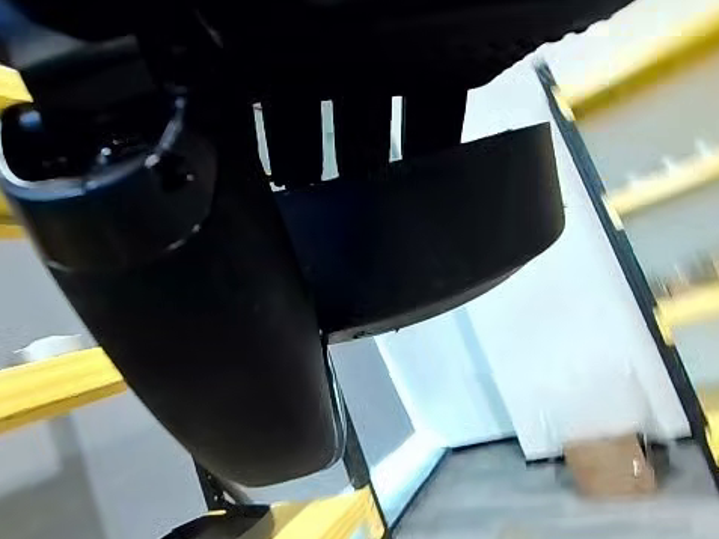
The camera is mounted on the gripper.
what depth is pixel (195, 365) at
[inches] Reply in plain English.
Roughly 2.7 inches from the viewpoint.
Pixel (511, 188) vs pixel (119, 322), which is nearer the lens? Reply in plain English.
It's pixel (119, 322).
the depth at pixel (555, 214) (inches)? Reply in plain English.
Pixel (555, 214) sits about 4.3 inches away.
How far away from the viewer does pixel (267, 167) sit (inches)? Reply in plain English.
The depth is 4.3 inches.
